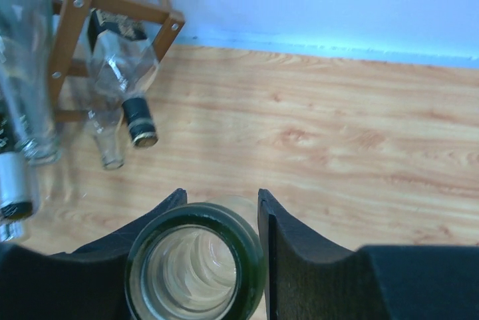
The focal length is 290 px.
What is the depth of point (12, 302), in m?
0.034
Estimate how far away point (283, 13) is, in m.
0.450
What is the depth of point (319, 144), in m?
0.442
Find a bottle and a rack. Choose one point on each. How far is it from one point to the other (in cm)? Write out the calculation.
Bottle: pixel (124, 61), depth ≈ 31.9 cm
Rack: pixel (159, 13), depth ≈ 32.3 cm
Difference in the image plane ≈ 6.8 cm
Depth difference = 32.3 - 31.9 = 0.4 cm
Distance = √(difference in the image plane² + depth difference²) = √(6.8² + 0.4²) = 6.8 cm
